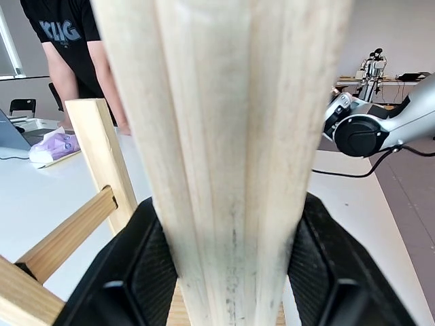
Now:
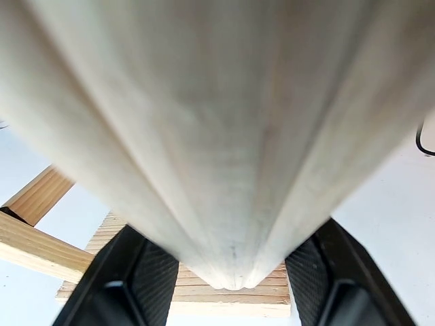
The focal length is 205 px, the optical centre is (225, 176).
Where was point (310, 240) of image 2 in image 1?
on the gripper
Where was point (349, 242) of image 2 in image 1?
on the gripper
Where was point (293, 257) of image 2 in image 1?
on the gripper
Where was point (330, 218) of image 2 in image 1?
on the gripper
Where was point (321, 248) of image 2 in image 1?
on the gripper
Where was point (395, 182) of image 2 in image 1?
hidden
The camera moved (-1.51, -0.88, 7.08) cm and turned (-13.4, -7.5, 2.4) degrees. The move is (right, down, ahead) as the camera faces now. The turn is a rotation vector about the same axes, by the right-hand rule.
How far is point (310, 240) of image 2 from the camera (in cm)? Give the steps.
In image 1: it moves with the camera, so can't triangulate
Estimated depth ≈ 6.2 cm
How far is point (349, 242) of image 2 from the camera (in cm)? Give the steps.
In image 1: it moves with the camera, so can't triangulate
Estimated depth ≈ 5.9 cm
